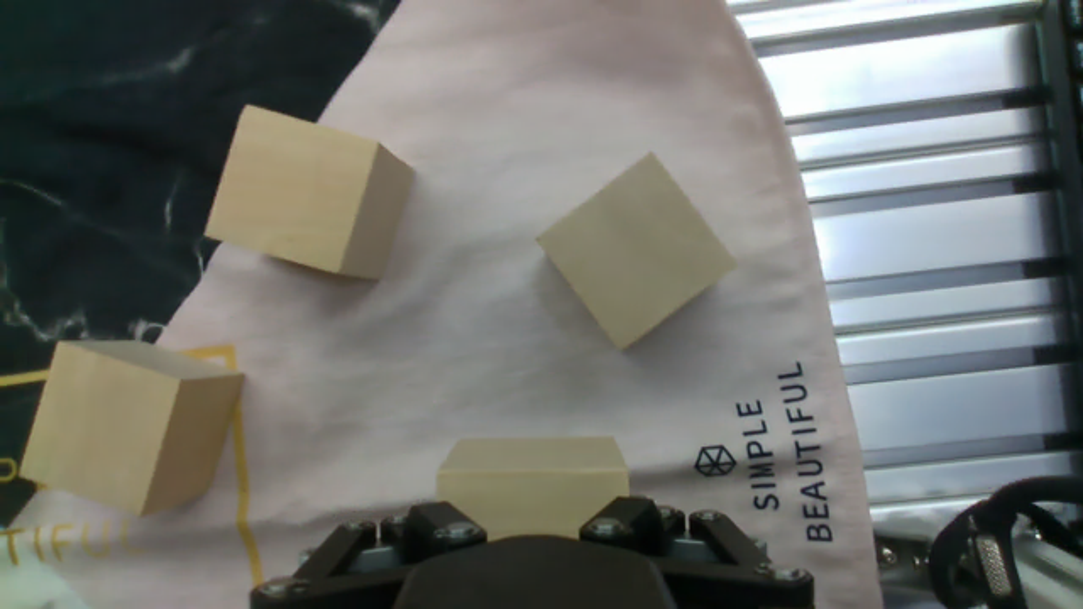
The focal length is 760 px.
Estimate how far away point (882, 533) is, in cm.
34.4
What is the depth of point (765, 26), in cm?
36.9
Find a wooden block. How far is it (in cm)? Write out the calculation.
Position in the image: (633, 247)
Endpoints: (579, 294), (694, 209)
Span in the image = √((694 − 579)² + (294 − 209)²) = 143 px
Actual span ≈ 5.8 cm
Depth = focal length × actual span ÷ span in the image = 760 × 5.8 ÷ 143 = 30.8 cm
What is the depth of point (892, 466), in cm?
35.6
